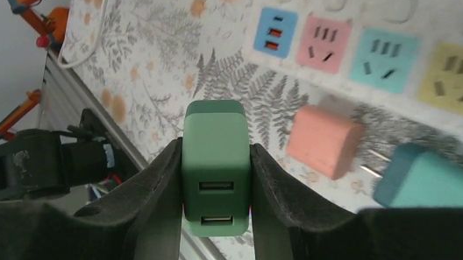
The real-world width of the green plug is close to 2 cm.
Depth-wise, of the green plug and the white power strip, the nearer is the green plug.
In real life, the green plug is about 5 cm long.
